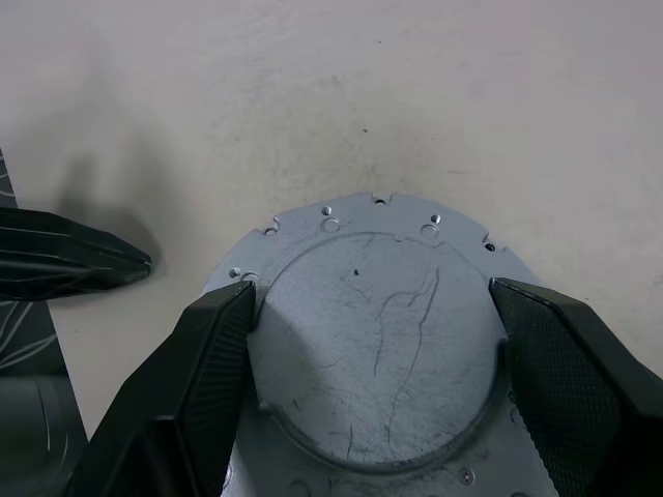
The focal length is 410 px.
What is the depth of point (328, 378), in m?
0.087
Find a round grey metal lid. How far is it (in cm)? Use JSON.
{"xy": [378, 333], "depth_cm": 9.2}
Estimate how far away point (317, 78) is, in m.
0.210
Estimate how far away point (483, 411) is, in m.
0.085
